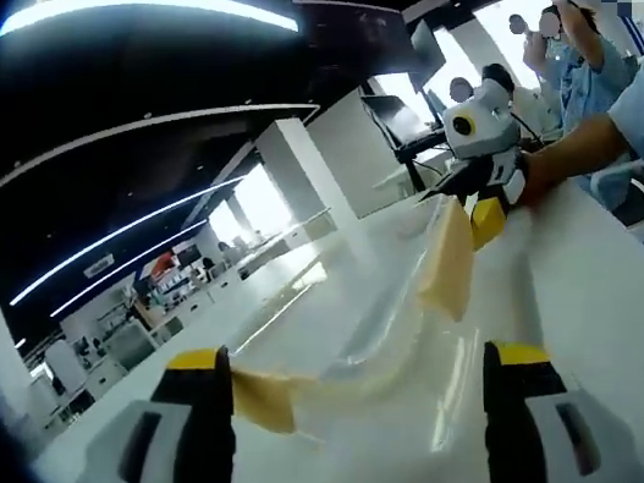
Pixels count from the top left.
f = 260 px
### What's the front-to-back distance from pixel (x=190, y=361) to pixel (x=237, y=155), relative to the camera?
4.8 m

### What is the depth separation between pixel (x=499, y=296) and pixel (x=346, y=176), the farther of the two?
4.7 m

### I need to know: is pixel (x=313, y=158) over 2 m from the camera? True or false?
true

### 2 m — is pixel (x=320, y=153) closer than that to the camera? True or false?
false

